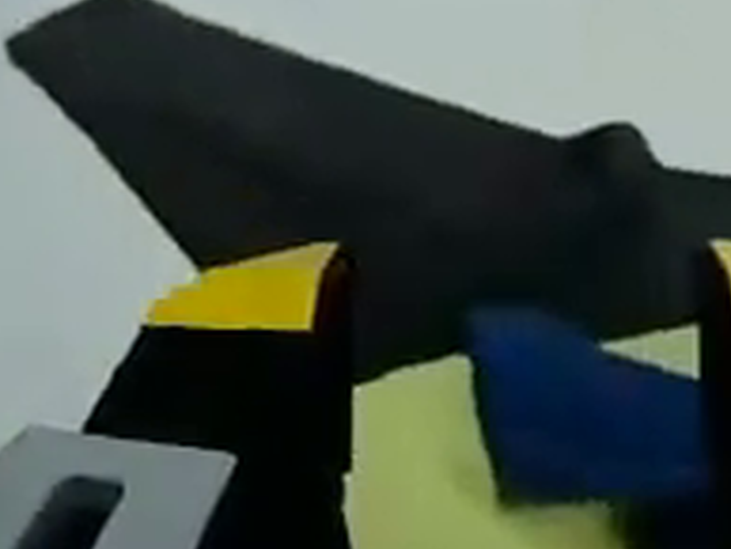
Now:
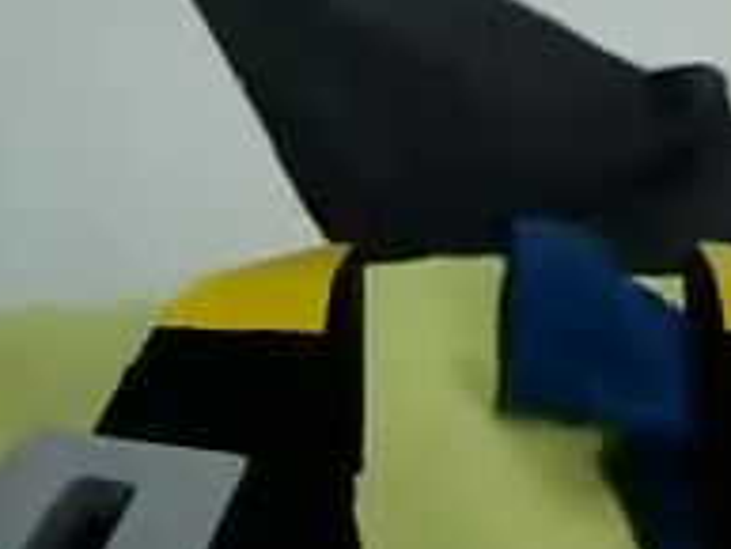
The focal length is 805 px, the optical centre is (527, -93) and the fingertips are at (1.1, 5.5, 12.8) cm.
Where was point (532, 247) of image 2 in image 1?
[492, 336]
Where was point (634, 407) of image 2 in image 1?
[629, 469]
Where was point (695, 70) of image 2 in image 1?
[609, 129]
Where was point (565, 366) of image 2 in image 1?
[551, 447]
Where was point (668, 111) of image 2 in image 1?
[591, 175]
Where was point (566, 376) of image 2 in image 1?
[554, 456]
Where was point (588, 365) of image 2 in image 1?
[574, 440]
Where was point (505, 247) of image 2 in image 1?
[466, 342]
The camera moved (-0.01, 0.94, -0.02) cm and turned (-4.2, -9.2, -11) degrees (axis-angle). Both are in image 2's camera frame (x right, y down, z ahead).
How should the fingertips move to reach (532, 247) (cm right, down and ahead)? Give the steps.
In image 1: (492, 336)
Lens distortion: too large to triangulate
Depth by eye ~ 20.8 cm
Right of the camera ~ 0.1 cm
Down from the camera ~ 9.4 cm
From the fingertips = (right, down, depth) - fingertips = (0.1, 9.4, 20.8) - (1.1, 5.5, 12.8) = (-1.0, 3.9, 8.0) cm
Would the fingertips close on that exact spot? no
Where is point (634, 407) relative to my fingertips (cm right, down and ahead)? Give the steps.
In image 1: (629, 469)
Lens distortion: too large to triangulate
Depth by eye ~ 17.0 cm
Right of the camera ~ 2.7 cm
Down from the camera ~ 12.4 cm
From the fingertips = (right, down, depth) - fingertips = (2.7, 12.4, 17.0) - (1.1, 5.5, 12.8) = (1.6, 6.9, 4.2) cm
Would the fingertips close on that exact spot? no
